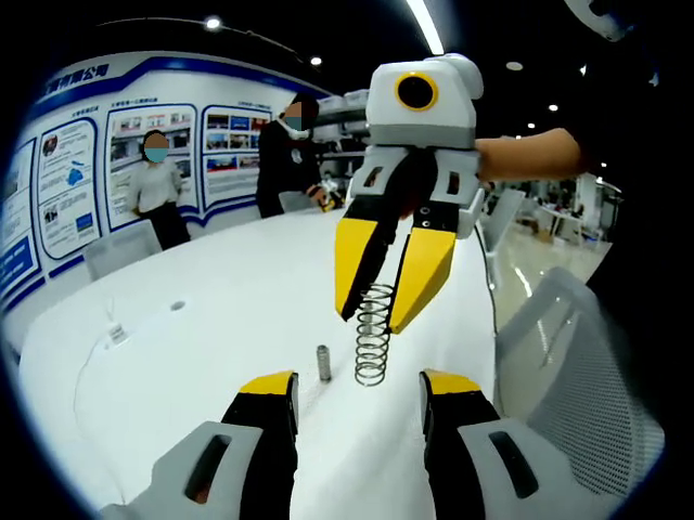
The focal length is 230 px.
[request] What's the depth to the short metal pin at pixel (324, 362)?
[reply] Around 25.3 cm.
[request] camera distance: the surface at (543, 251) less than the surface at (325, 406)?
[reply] No.
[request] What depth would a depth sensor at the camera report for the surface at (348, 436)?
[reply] Around 19.5 cm.
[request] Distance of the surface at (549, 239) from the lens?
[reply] Around 316.0 cm.
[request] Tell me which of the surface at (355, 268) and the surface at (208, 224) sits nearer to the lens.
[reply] The surface at (355, 268).
